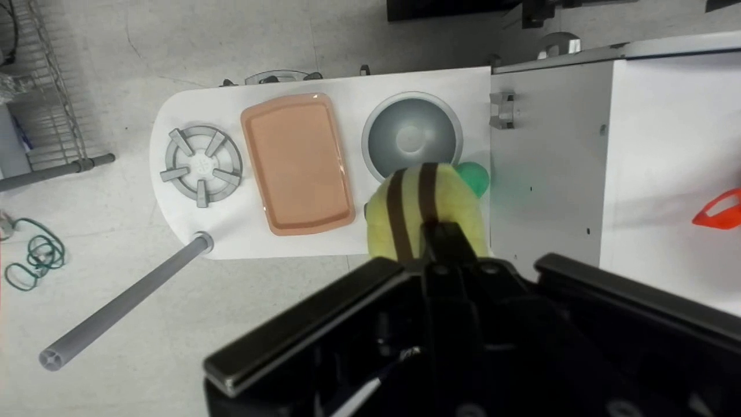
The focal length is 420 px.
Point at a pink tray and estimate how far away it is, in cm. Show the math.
Position in the image: (299, 168)
Edges: (283, 97), (315, 233)
Size in pixels = sqrt((315 - 283)^2 + (233 - 97)^2) = 140 px
True size ≈ 23.1 cm
Depth = focal length * true size / size in pixels = 420 * 23.1 / 140 = 69.3 cm
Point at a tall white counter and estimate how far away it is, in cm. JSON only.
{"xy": [550, 168], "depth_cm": 41.9}
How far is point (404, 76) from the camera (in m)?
0.67
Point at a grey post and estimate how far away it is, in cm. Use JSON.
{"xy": [133, 298], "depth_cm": 56.4}
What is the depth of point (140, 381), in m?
1.47
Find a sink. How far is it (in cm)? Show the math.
Position in the image: (407, 116)
Edges: (361, 145), (458, 120)
Size in pixels = sqrt((458 - 361)^2 + (145 - 120)^2) = 100 px
True size ≈ 16.1 cm
Depth = focal length * true size / size in pixels = 420 * 16.1 / 100 = 67.6 cm
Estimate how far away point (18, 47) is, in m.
1.17
